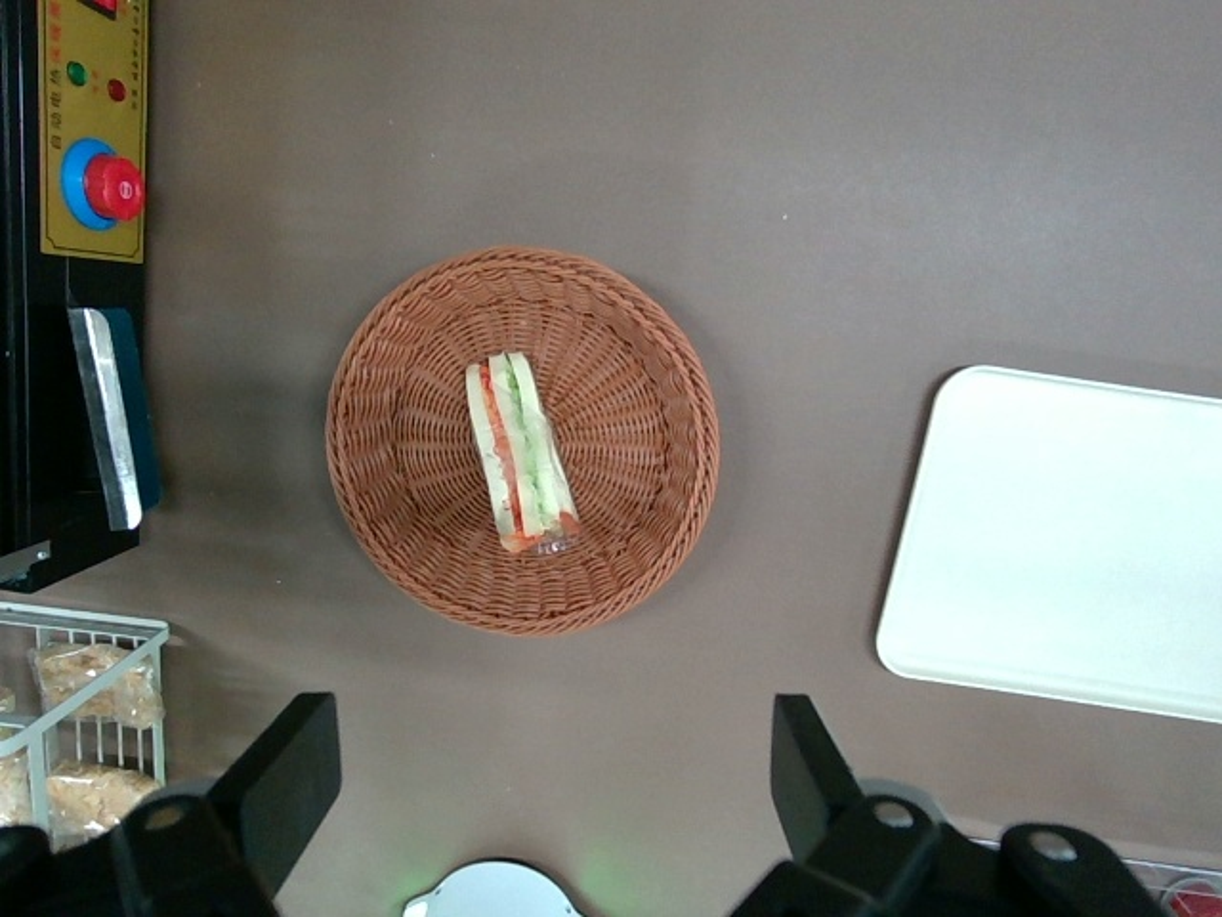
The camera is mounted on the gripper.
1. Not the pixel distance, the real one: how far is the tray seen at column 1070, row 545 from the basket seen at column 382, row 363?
Approx. 563 mm
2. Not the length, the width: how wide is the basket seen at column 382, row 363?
Approx. 292 mm
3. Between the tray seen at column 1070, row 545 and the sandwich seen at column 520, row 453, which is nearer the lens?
The sandwich
